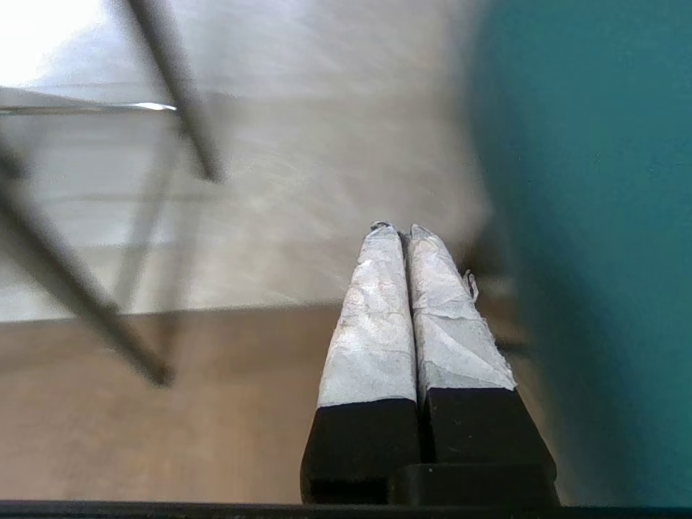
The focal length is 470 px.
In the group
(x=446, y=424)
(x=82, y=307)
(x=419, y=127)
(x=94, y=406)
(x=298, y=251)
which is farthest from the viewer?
(x=419, y=127)

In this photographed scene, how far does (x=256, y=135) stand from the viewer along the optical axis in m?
1.013

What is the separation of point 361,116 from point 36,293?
71.7 cm

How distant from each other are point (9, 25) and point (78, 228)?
723 millimetres

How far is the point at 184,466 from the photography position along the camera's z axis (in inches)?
26.03

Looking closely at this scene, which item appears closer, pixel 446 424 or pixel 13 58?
pixel 446 424

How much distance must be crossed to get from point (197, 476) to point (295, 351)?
0.738 ft

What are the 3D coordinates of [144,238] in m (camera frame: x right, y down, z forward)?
(-0.365, -0.037, 0.864)

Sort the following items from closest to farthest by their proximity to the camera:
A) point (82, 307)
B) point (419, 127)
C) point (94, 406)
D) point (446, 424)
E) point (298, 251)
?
1. point (446, 424)
2. point (82, 307)
3. point (94, 406)
4. point (298, 251)
5. point (419, 127)

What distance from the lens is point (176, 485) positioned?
650mm

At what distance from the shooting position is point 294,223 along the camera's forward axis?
0.888 meters

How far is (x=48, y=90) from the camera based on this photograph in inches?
42.60

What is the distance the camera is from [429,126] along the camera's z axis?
103.7 centimetres

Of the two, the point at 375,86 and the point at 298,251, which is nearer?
the point at 298,251

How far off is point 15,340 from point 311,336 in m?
0.468

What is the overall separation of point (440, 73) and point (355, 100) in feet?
0.757

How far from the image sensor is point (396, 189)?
935 mm

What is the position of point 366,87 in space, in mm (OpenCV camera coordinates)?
(50, -402, 1103)

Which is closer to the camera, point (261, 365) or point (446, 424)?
point (446, 424)

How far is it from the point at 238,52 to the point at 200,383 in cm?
83.3

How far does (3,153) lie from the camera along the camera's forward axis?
0.893 metres

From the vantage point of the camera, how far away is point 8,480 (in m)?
0.647

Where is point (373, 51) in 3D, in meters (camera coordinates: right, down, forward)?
(0.069, -0.520, 1.178)
